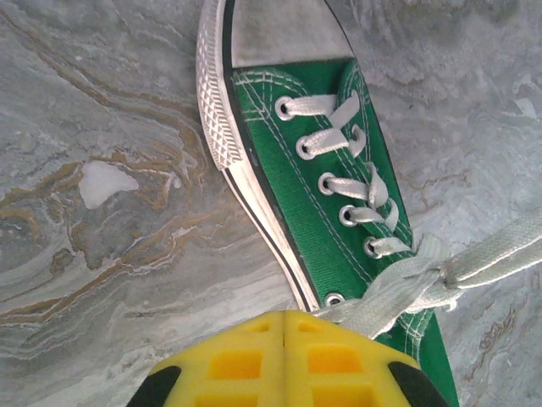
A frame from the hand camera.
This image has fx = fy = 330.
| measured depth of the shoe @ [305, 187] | 0.136 m. |
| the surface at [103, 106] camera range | 0.139 m. |
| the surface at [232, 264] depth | 0.155 m. |
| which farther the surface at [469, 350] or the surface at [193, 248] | The surface at [469, 350]. |
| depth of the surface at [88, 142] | 0.134 m. |
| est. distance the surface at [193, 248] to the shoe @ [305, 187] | 0.056 m. |
